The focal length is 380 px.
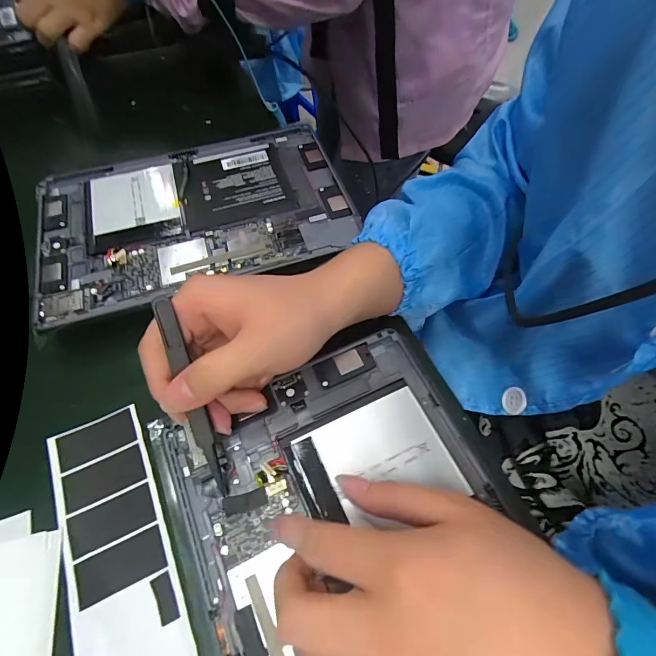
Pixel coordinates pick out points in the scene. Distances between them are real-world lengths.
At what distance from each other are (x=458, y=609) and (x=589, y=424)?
165 millimetres

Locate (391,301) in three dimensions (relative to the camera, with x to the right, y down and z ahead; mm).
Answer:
(46, -19, 269)

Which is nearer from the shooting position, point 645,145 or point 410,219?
point 645,145

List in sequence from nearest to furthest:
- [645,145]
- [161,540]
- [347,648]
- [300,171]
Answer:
[347,648]
[645,145]
[161,540]
[300,171]

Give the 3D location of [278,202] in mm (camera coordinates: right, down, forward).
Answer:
(-44, -111, 332)

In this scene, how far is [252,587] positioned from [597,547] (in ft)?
0.680

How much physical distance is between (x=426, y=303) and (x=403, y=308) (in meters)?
0.018

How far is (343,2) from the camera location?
36.0 cm

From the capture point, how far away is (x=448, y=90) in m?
0.563

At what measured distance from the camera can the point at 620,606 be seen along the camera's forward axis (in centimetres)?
13.6

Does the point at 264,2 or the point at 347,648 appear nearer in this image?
the point at 347,648

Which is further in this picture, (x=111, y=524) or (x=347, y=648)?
(x=111, y=524)

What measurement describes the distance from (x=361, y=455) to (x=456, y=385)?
126 millimetres

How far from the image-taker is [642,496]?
0.730 feet

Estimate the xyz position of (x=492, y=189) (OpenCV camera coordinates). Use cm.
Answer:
(12.3, -10.4, 28.1)

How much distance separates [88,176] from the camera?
347mm

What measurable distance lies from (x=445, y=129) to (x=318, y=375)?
563 millimetres

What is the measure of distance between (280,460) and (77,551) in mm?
132

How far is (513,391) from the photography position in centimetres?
27.5

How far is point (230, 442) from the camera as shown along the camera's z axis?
232 millimetres

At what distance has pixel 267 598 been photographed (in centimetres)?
19.4

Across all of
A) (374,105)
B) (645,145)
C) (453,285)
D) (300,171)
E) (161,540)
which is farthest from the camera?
(374,105)

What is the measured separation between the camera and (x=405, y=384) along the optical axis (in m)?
0.249
